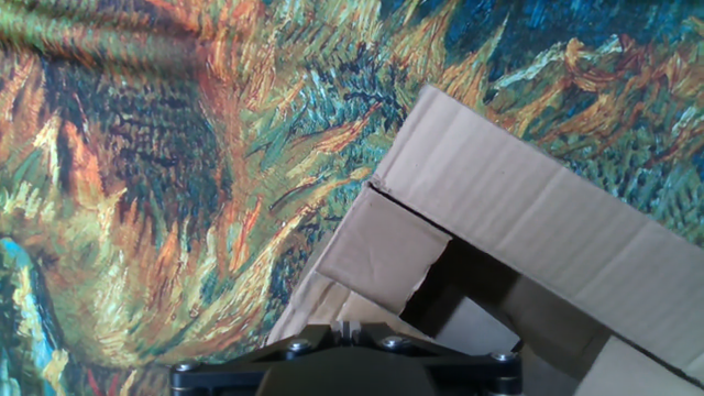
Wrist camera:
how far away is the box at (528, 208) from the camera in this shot 22.8 centimetres
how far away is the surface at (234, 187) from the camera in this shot 39.3 centimetres
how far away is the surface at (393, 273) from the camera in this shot 24.6 centimetres
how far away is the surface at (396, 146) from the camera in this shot 23.4 centimetres
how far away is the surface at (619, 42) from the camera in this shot 36.4 centimetres
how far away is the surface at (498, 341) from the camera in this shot 32.0 centimetres
